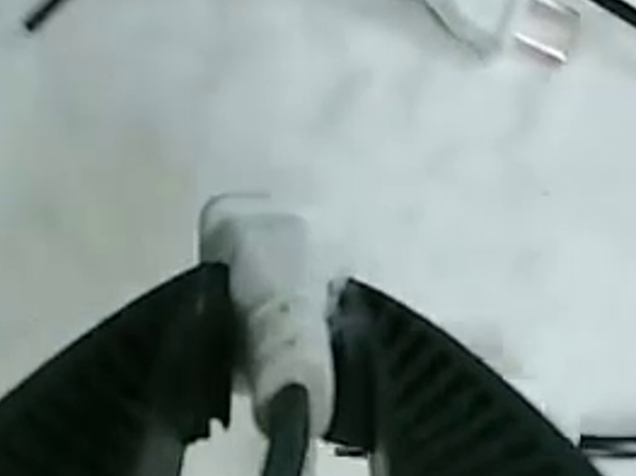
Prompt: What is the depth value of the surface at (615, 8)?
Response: About 10.6 inches.

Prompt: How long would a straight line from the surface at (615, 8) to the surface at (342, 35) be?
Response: About 2.7 inches.

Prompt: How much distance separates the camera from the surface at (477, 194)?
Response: About 10.2 inches.

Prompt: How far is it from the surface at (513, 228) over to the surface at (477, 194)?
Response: About 0.5 inches.

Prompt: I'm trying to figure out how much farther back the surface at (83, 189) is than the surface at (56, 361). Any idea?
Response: About 5.8 inches.

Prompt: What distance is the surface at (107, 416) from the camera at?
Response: About 4.3 inches.

